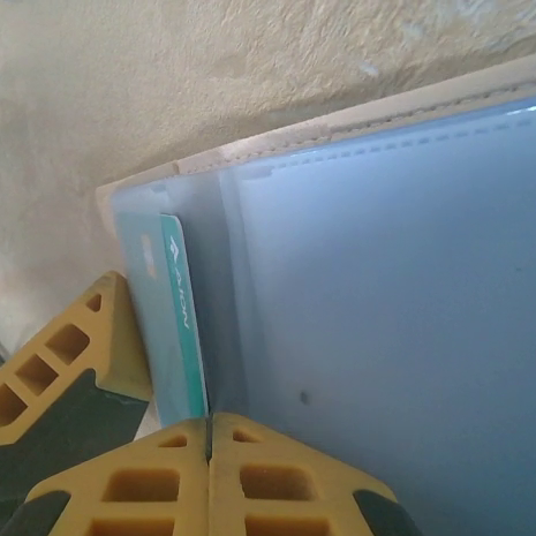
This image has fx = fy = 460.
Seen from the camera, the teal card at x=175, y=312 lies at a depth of 4 in.
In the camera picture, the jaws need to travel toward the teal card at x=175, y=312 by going up.
